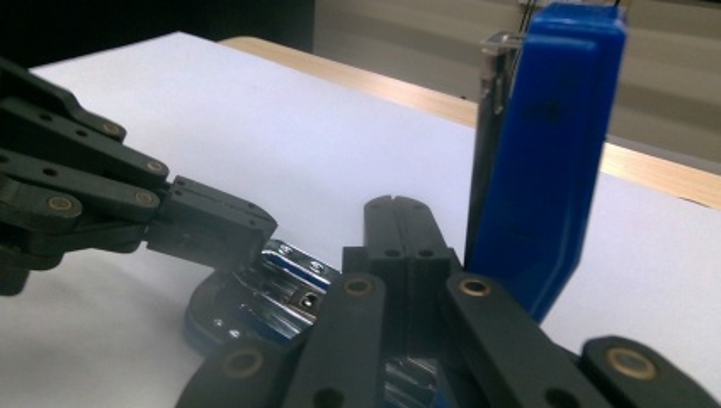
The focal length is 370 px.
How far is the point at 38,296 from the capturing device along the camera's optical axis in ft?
0.53

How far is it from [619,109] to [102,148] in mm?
1446

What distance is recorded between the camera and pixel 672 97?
3.661 feet

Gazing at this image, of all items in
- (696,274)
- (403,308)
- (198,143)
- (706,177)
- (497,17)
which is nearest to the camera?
(403,308)

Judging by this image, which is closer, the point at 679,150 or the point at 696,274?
the point at 696,274

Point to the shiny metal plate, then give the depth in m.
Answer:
(281, 289), 0.155 m

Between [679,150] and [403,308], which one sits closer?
[403,308]

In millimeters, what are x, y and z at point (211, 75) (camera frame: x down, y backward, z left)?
(-125, -360, 145)

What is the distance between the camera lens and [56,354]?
0.471 ft

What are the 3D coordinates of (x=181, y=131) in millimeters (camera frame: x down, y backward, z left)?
(-54, -276, 134)

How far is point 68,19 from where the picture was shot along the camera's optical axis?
0.64 meters

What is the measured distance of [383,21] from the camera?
4.395 ft

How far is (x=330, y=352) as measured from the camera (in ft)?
0.17

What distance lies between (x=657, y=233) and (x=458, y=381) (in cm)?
22.3

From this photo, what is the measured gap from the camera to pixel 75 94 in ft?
1.03

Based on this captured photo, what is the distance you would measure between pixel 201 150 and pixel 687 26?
1.35m

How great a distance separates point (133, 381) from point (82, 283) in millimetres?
61

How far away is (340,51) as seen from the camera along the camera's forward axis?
1.48 metres
